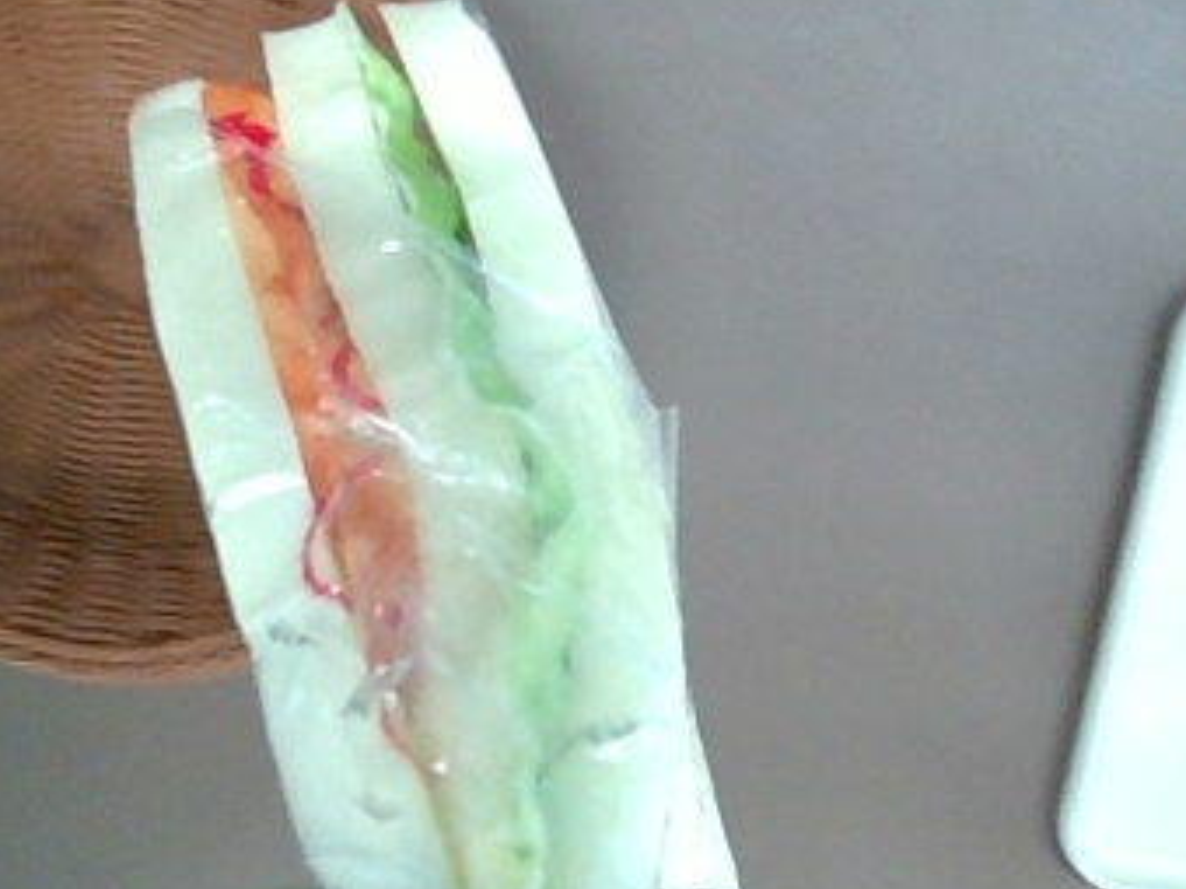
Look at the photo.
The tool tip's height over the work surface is 360mm.
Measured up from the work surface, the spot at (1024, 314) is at 0mm.
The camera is 507mm above the work surface.
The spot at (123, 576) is 22mm above the work surface.
